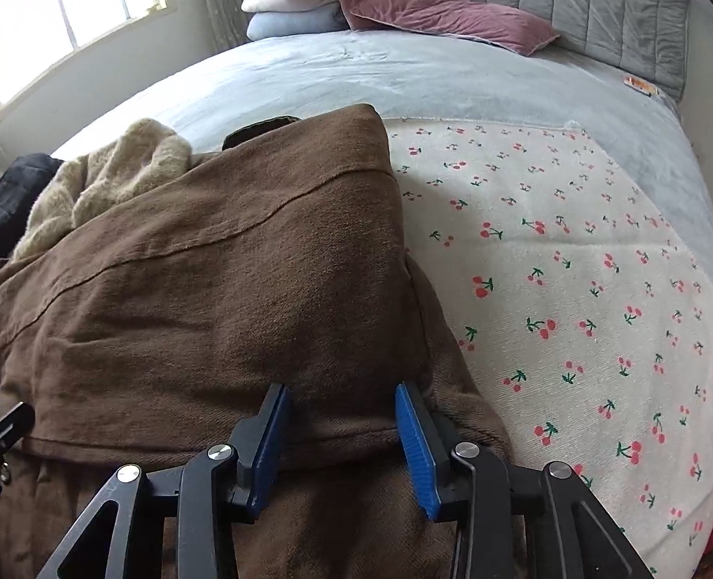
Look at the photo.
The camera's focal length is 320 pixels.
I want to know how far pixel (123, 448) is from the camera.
94 mm

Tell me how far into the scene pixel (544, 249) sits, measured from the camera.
178 mm

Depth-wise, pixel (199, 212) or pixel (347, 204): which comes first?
Pixel (347, 204)

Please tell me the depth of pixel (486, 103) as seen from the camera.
333 mm

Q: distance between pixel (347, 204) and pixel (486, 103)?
326 mm

